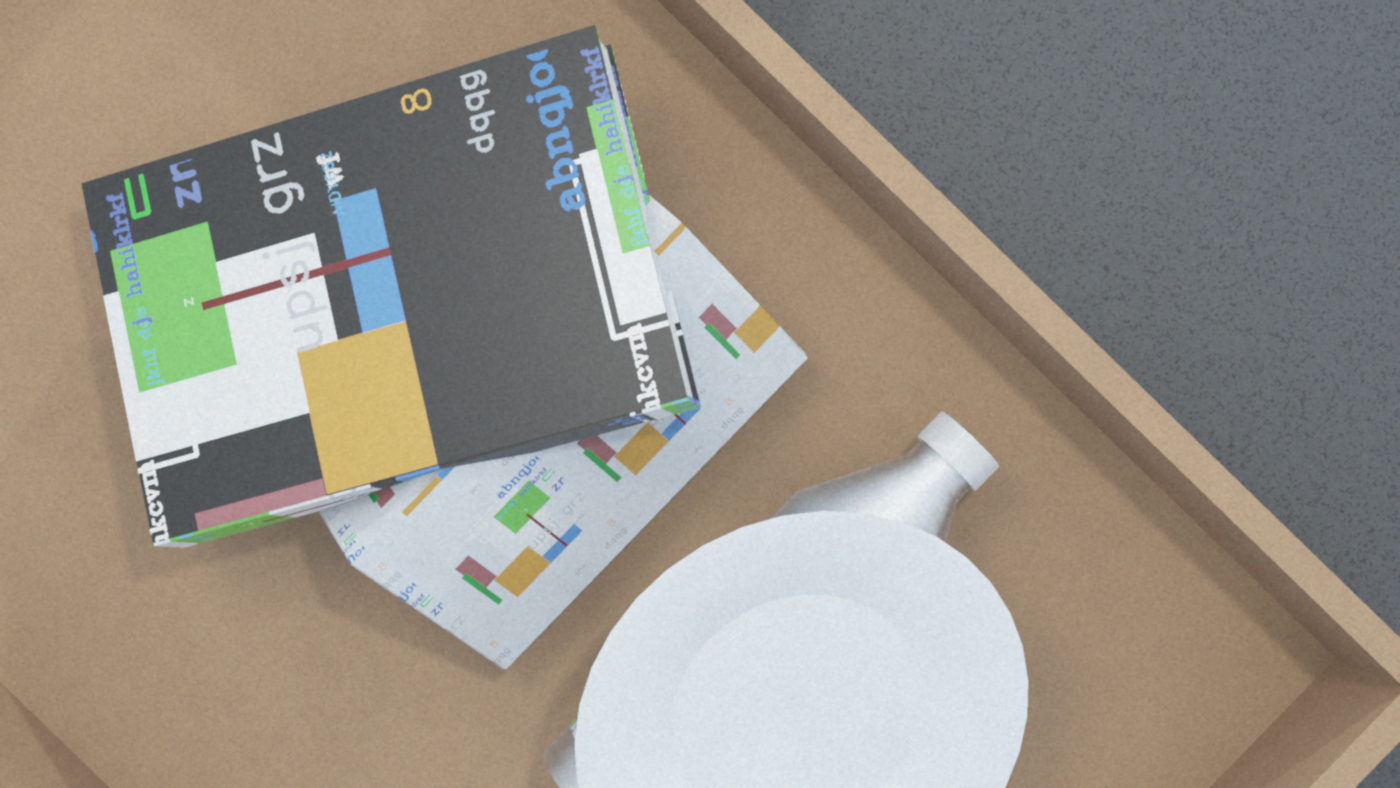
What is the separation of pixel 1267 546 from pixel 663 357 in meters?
0.23

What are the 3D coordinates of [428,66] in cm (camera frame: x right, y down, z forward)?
(-10.8, -13.0, 72.2)

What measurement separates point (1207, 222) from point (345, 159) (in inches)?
13.30

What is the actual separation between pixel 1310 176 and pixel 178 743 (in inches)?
19.86

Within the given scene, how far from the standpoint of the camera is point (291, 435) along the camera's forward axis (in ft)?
2.12

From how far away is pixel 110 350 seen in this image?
0.72 metres

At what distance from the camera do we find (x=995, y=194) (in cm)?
72.5

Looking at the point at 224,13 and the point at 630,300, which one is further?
the point at 224,13

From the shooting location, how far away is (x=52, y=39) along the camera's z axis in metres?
0.72

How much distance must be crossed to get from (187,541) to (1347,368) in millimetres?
454

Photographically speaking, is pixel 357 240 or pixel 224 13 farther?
pixel 224 13

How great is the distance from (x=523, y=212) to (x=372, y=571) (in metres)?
0.14

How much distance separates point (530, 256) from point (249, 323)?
106 mm

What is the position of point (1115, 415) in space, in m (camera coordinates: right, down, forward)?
(0.152, 0.008, 0.664)

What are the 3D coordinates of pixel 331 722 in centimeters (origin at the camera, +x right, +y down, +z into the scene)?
(-14.7, 13.1, 72.4)

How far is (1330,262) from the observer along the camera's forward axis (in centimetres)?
72.5

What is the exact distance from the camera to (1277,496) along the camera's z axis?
726 mm

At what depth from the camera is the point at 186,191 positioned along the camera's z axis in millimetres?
662

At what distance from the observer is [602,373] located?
626mm

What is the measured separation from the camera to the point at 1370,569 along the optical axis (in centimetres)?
72.6

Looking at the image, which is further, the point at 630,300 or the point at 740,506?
the point at 740,506
